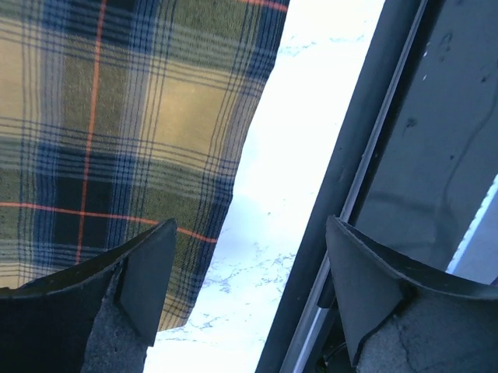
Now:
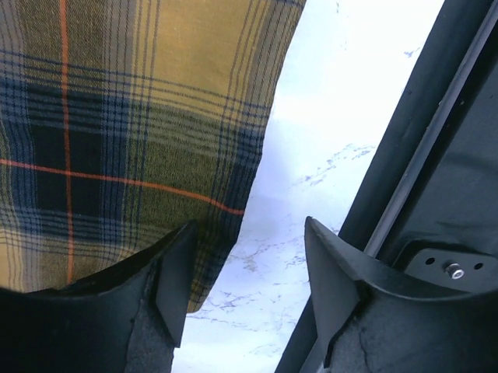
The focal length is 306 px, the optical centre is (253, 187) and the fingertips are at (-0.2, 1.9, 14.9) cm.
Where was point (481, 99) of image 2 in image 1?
[388, 153]
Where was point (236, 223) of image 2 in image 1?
[212, 250]
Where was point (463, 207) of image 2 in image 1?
[387, 233]
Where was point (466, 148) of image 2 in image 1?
[383, 187]
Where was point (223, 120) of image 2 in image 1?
[205, 171]
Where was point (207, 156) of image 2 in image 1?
[192, 198]
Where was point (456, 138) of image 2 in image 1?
[375, 181]
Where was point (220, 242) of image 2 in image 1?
[199, 268]
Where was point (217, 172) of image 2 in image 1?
[199, 210]
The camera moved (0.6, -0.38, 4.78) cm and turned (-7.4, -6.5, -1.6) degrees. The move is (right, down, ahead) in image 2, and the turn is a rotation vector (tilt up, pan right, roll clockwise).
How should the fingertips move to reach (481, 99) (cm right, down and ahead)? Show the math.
In image 1: (388, 153)
Lens distortion: small
Without the rotation = (388, 153) rotated by (7.4, 6.5, 1.6) degrees = (437, 113)
Disparity in x = 437 - 481 = -44 px
Pixels from centre = 437 - 253 = 184 px
Depth = (focal length * move right - pixels from centre * move ahead) / disparity = (306 * 0.6 - 184 * 4.78) / (-44) = (183.6 - 879.52) / (-44) = -695.92 / (-44) = 15.8 cm
Right of the camera ≈ 12.0 cm
Down from the camera ≈ -4.6 cm
From the fingertips = (right, down, depth) - fingertips = (12.0, -4.6, 15.8) - (-0.2, 1.9, 14.9) = (12.2, -6.5, 0.9) cm
Between the fingers? no
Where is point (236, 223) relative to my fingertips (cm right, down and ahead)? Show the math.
In image 1: (212, 250)
Lens distortion: small
Without the rotation = (212, 250) rotated by (7.4, 6.5, 1.6) degrees = (246, 209)
Disparity in y = 209 - 223 = -14 px
Pixels from centre = 209 - 187 = 22 px
Depth = (focal length * move down - pixels from centre * move ahead) / disparity = (306 * (-0.38) - 22 * 4.78) / (-14) = (-116.28 - 105.16) / (-14) = -221.44 / (-14) = 15.8 cm
Right of the camera = (x - centre x) * depth / focal length = (236 - 253) * 15.8 / 306 = -0.9 cm
Down from the camera = (y - centre y) * depth / focal length = (223 - 187) * 15.8 / 306 = 1.9 cm
From the fingertips = (right, down, depth) - fingertips = (-0.9, 1.9, 15.8) - (-0.2, 1.9, 14.9) = (-0.7, 0.0, 0.9) cm
Between the fingers? maybe
